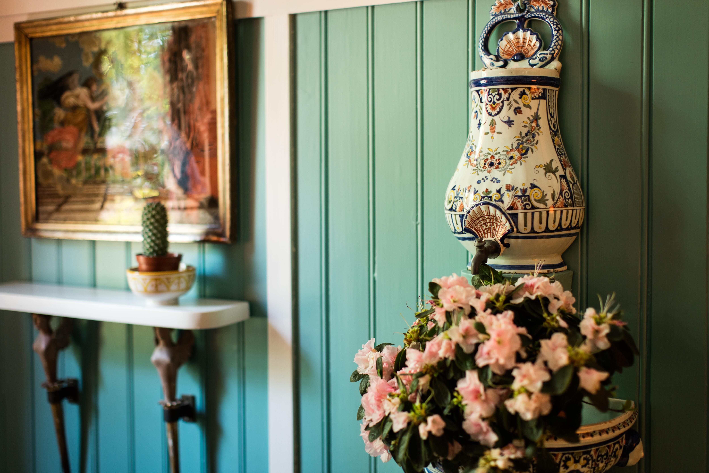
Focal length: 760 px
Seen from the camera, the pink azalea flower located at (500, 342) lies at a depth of 86.4cm.
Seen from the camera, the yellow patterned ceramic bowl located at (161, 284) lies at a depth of 131.6cm.
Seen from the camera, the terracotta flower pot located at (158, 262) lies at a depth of 131.8cm.
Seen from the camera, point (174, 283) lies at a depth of 132.6cm.
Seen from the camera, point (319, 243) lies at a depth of 130.4cm.
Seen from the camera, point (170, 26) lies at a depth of 136.7cm.
